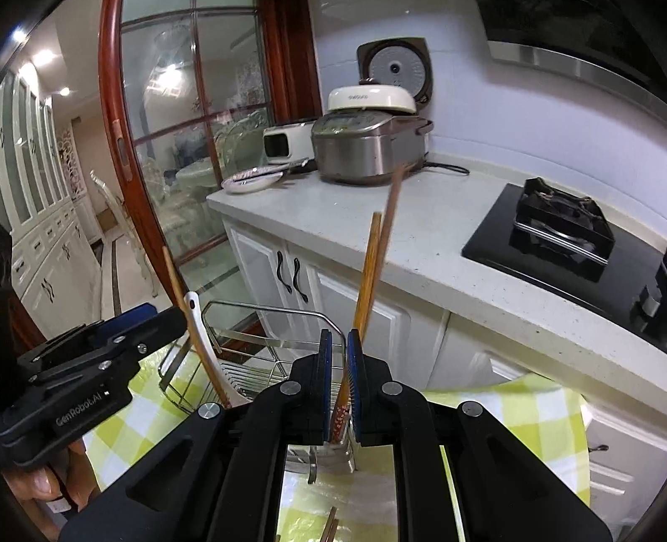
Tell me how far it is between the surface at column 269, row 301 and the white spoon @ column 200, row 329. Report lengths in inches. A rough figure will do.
The distance is about 27 inches.
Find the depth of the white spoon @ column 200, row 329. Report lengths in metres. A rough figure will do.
Its depth is about 0.20 metres.
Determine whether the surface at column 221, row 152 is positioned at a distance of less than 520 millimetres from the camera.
No
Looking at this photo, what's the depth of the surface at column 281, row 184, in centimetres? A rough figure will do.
Somewhere near 72 centimetres.
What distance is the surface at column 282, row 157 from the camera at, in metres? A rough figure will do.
About 0.76 metres from the camera.
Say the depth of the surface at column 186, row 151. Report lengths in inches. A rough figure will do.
Roughly 30 inches.
